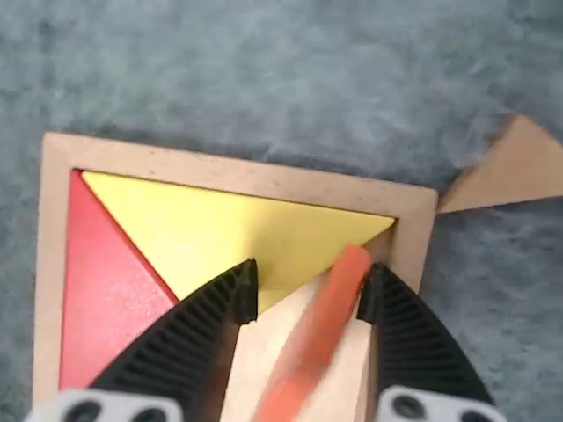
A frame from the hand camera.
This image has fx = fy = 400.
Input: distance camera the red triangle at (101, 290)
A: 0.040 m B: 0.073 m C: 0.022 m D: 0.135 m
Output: D: 0.135 m
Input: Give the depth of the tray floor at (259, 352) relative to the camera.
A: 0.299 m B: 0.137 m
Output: B: 0.137 m
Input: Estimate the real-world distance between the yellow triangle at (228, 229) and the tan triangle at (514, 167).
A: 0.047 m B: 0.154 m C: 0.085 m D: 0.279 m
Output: C: 0.085 m
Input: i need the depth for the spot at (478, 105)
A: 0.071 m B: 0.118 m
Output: B: 0.118 m
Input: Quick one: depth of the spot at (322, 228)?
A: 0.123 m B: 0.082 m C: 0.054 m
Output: A: 0.123 m
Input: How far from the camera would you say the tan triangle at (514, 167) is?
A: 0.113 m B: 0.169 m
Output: A: 0.113 m
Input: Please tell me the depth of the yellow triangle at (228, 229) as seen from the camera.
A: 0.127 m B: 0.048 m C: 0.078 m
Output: A: 0.127 m
